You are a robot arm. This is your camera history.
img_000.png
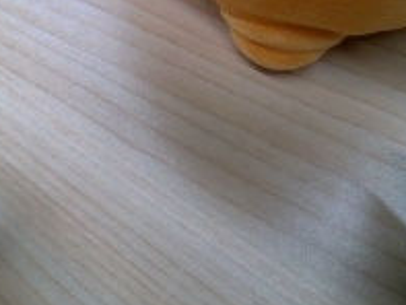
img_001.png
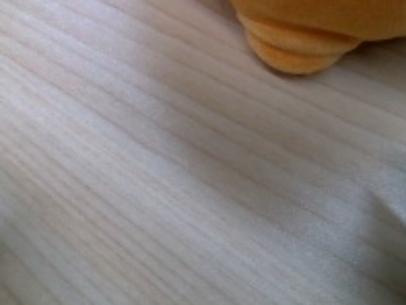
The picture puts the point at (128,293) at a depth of 95 mm.
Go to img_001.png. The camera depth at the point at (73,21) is 122 mm.
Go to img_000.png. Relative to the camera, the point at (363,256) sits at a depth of 103 mm.
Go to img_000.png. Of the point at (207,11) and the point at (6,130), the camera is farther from the point at (207,11).
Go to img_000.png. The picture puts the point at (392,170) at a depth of 112 mm.
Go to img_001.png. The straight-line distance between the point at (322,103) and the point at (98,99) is 58 mm.
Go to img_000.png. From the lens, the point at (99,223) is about 100 mm away.
